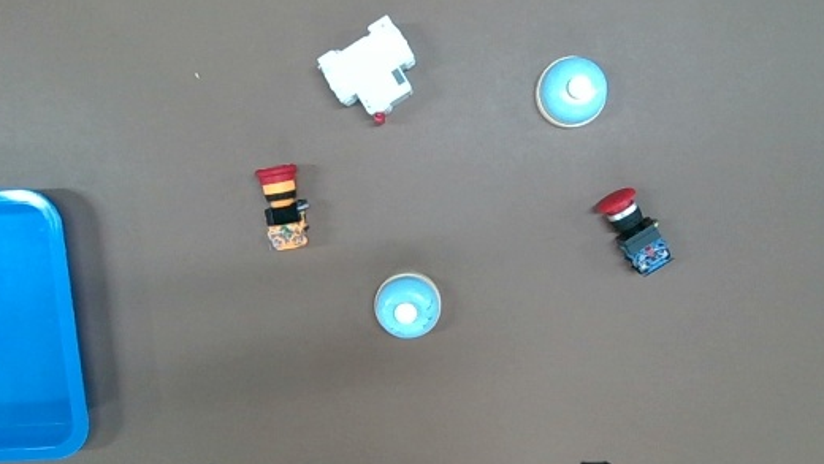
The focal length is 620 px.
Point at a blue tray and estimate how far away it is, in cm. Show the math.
Position in the image: (8, 401)
Endpoints: (8, 190), (8, 460)
Apparent size = 460 - 190 = 270 px
True size ≈ 26.3 cm
Distance = focal length × true size / apparent size = 620 × 26.3 / 270 = 60.4 cm
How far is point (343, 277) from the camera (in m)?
0.60
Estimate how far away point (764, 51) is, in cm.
56.4
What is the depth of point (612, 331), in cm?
60.1
